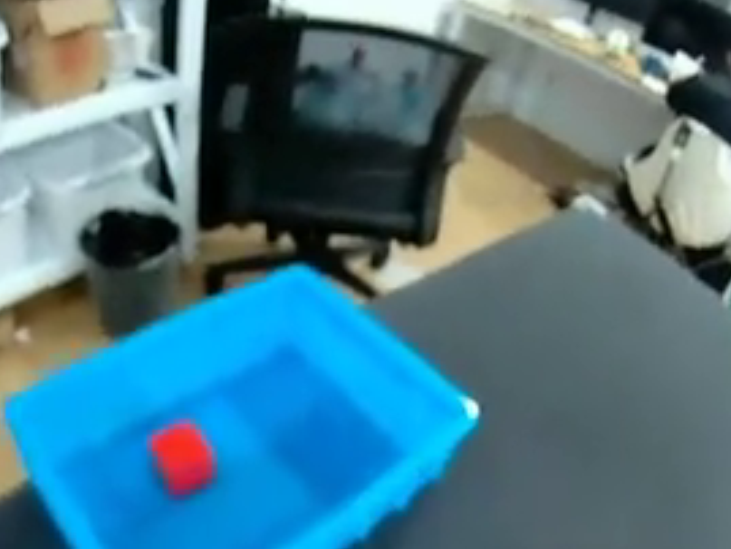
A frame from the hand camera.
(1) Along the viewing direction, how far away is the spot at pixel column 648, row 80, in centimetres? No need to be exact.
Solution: The depth is 211 centimetres.
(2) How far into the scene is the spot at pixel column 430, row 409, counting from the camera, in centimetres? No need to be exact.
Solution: 35 centimetres from the camera.
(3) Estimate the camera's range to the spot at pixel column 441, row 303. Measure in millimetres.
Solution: It's about 531 millimetres away.
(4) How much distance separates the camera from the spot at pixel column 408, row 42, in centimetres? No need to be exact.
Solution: About 101 centimetres from the camera.
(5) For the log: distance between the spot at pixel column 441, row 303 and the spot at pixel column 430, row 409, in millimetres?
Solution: Roughly 194 millimetres in a straight line.
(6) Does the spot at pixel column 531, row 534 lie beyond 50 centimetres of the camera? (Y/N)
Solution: N
